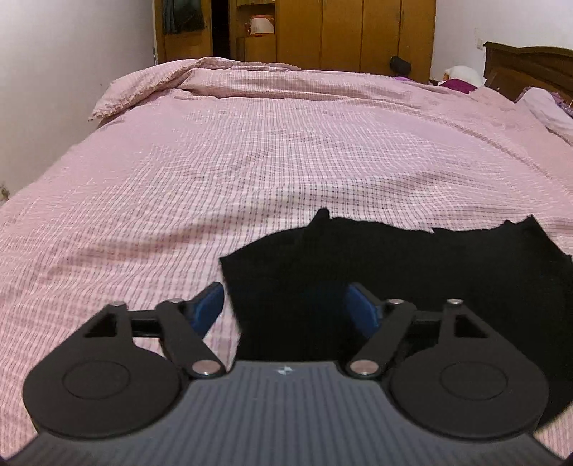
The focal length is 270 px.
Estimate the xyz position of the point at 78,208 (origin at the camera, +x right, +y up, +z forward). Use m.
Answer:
(-0.301, 0.033, 0.312)

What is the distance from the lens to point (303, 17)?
2.023 meters

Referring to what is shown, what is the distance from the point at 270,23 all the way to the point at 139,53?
4.978 feet

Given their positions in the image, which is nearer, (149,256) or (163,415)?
(163,415)

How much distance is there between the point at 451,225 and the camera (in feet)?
0.954

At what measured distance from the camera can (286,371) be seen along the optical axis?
2.39 inches

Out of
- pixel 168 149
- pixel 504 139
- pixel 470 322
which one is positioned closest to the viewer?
pixel 470 322

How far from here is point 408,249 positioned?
0.788 ft

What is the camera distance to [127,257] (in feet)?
0.813

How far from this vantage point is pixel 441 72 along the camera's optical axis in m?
2.137

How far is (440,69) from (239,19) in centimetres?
228.4

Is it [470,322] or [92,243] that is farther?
[92,243]

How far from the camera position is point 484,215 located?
0.304 meters

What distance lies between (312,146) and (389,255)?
0.274 metres

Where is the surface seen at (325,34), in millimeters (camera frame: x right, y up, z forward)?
(402, 1927, 2127)

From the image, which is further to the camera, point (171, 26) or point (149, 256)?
point (171, 26)

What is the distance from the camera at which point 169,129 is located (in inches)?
21.65

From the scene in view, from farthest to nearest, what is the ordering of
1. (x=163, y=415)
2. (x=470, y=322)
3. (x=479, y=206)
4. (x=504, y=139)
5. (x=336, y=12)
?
(x=336, y=12)
(x=504, y=139)
(x=479, y=206)
(x=470, y=322)
(x=163, y=415)

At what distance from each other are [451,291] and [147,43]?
365.9cm

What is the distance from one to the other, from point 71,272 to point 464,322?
333 mm

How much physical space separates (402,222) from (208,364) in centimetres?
28.4

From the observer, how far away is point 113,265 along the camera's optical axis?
240 mm

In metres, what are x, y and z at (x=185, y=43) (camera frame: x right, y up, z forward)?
(-1.130, 2.148, 2.406)
